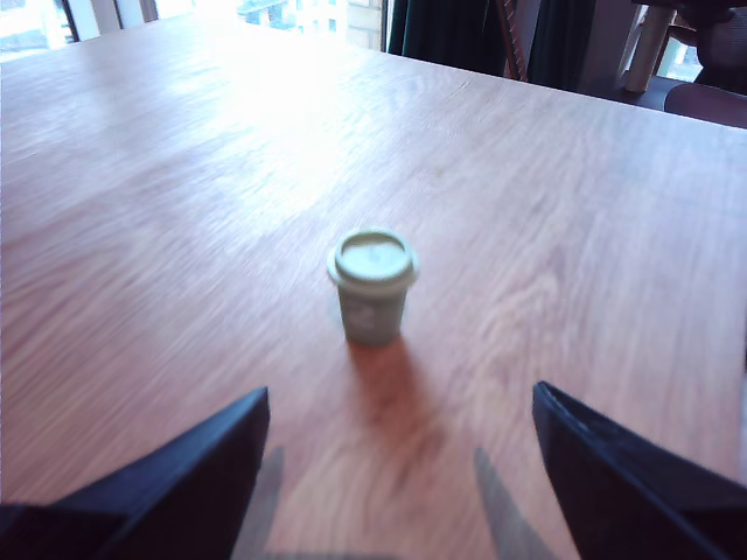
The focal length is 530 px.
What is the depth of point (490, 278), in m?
0.266
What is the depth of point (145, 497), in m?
0.083
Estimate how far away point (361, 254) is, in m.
0.210
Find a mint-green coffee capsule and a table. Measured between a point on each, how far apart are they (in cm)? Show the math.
Mint-green coffee capsule: pixel (374, 286), depth ≈ 20.0 cm
Table: pixel (175, 175), depth ≈ 33.8 cm
Offset across the image ≈ 14.3 cm
Depth offset = 33.8 - 20.0 = 13.8 cm
Distance = sqrt(offset across the image^2 + depth offset^2) = sqrt(14.3^2 + 13.8^2) = 19.9 cm
